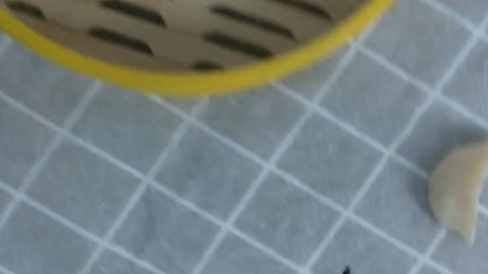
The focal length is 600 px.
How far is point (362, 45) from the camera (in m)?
0.300
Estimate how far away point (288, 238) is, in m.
0.307
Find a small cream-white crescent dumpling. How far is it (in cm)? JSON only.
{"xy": [458, 175], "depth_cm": 29.5}
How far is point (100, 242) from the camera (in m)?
0.302
